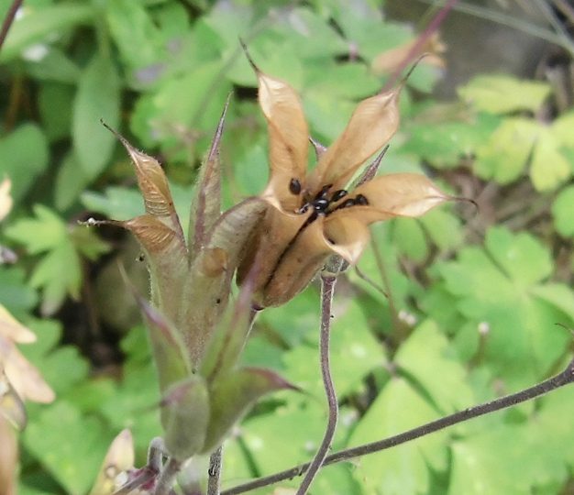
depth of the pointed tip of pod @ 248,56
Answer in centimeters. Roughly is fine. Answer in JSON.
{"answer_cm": 11}
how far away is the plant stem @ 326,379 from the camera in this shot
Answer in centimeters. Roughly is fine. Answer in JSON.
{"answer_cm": 11}
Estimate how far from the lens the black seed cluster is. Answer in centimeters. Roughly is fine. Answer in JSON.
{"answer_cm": 11}
